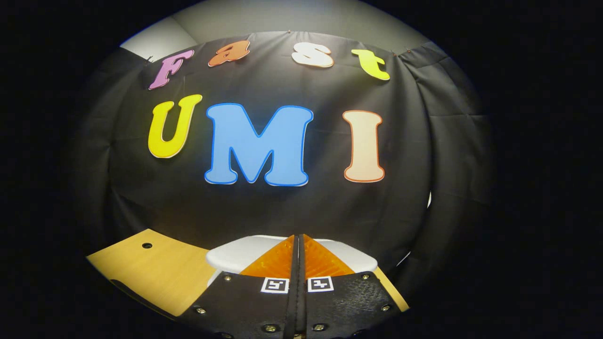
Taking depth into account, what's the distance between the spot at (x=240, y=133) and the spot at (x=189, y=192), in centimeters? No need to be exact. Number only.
31

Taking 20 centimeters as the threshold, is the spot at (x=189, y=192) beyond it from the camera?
yes

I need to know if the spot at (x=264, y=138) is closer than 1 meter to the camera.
yes

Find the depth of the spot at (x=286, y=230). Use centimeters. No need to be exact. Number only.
49

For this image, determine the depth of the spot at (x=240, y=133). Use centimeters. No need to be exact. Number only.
44

